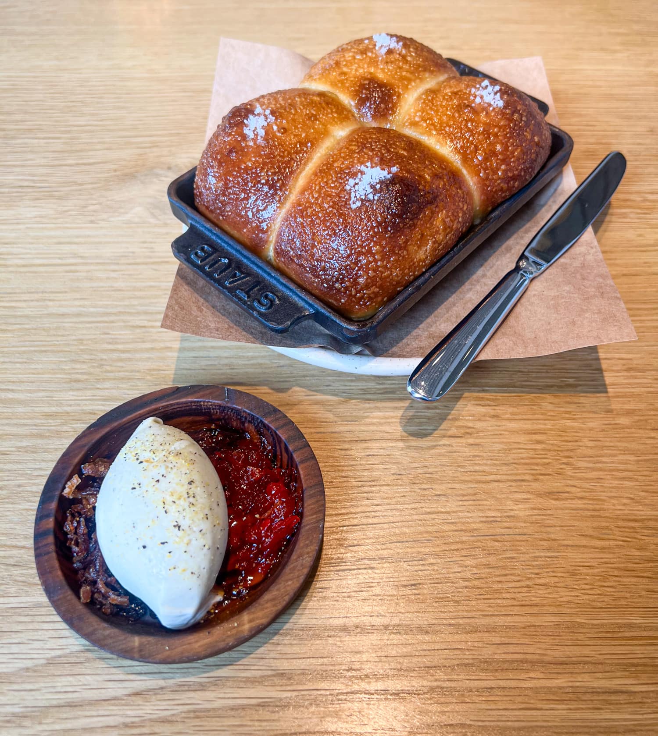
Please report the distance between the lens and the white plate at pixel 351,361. It's roughly 39.2 cm from the lens.
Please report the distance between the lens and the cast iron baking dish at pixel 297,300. It's roughly 37.6 cm from the lens.
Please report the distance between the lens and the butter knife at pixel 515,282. It's roughly 42.5 cm from the lens.
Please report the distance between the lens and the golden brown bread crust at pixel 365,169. It's roughly 38.3 cm from the lens.
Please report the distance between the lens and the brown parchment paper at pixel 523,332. It's roughly 41.0 cm from the lens.
